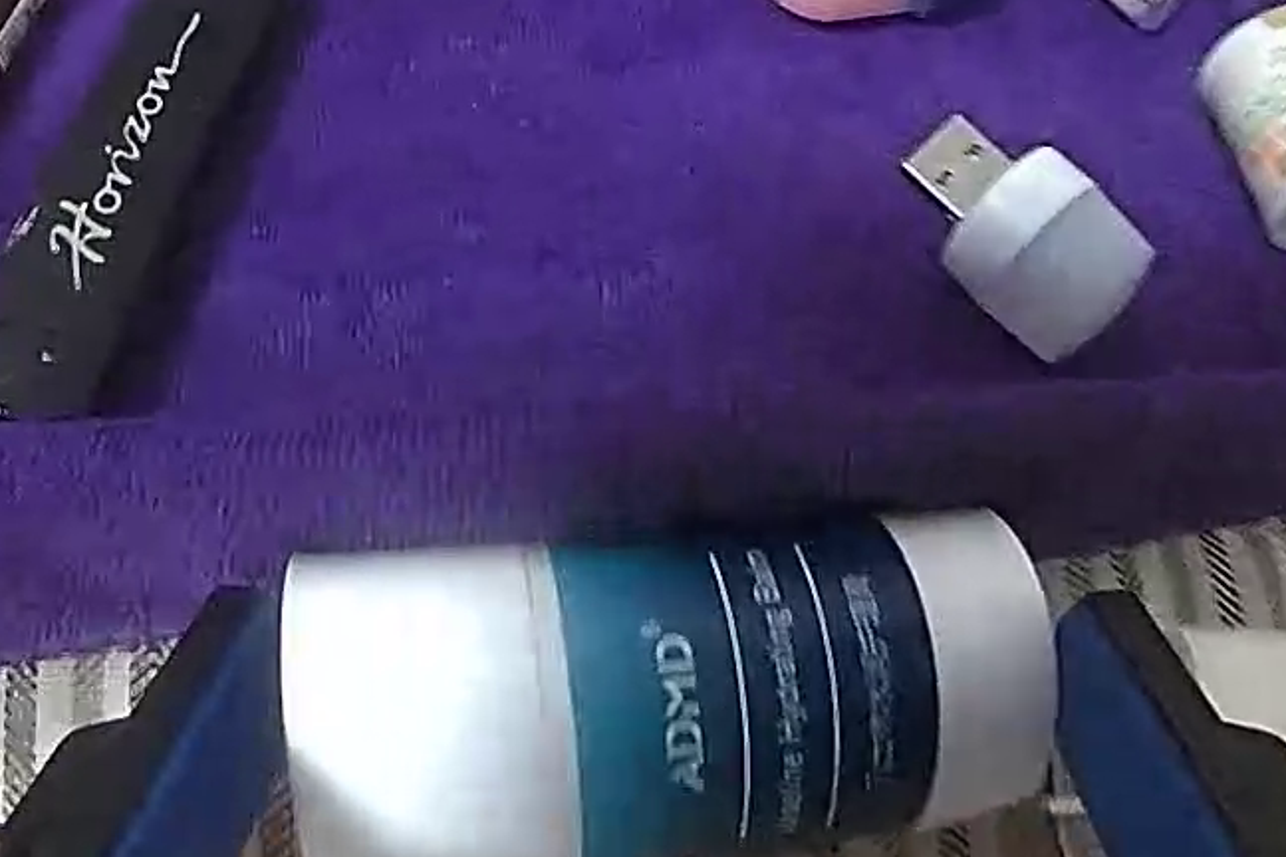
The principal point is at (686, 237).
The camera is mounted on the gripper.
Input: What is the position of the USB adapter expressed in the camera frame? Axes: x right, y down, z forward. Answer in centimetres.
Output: (4.5, -0.7, 15.3)
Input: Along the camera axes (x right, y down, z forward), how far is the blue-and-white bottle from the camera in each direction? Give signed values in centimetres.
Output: (-0.1, 3.9, 10.4)
